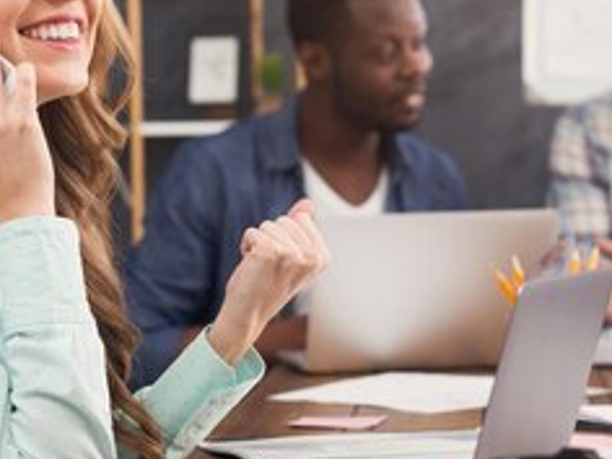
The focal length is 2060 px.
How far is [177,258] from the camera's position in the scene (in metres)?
3.65

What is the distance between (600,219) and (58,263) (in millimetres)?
2248

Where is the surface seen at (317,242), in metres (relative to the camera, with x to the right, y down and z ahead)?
(0.01, 0.01, 1.96)

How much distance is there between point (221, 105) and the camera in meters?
4.44

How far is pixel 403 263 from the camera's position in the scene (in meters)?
2.85

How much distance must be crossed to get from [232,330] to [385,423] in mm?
354

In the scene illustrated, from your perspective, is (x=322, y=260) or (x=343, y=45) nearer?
(x=322, y=260)

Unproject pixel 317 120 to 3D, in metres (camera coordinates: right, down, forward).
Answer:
(0.02, -0.20, 3.85)

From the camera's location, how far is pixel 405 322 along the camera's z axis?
2.84 metres

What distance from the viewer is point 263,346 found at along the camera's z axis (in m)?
3.01

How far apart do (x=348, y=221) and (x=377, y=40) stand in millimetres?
1093

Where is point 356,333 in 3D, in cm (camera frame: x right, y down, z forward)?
(7, 14, 282)

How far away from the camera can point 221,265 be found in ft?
12.0

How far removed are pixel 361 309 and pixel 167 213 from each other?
928 mm

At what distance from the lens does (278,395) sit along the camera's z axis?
2565 mm

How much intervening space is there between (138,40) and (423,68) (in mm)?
841

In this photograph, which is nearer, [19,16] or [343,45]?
[19,16]

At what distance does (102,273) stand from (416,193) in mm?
1825

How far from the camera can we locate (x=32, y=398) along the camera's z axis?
5.09ft

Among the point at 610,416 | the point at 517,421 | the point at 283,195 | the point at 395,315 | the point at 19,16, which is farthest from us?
the point at 283,195

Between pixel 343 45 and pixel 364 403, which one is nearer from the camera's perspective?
pixel 364 403

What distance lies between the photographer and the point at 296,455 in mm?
1978

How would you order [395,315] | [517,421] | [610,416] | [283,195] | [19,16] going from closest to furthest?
1. [517,421]
2. [19,16]
3. [610,416]
4. [395,315]
5. [283,195]
